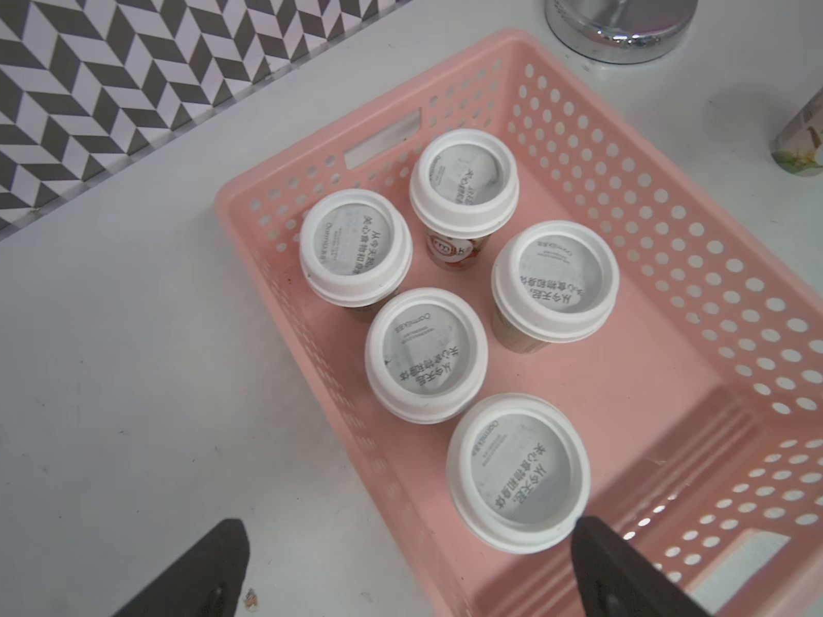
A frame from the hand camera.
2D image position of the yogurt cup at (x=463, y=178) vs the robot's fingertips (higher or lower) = higher
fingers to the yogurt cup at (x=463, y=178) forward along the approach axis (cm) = 19.2
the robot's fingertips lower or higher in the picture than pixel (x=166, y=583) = higher
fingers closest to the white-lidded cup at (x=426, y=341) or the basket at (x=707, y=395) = white-lidded cup
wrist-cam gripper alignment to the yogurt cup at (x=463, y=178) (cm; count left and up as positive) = (-5.0, 6.8)
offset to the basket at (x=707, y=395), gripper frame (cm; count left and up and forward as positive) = (-23.1, -6.5, 14.3)
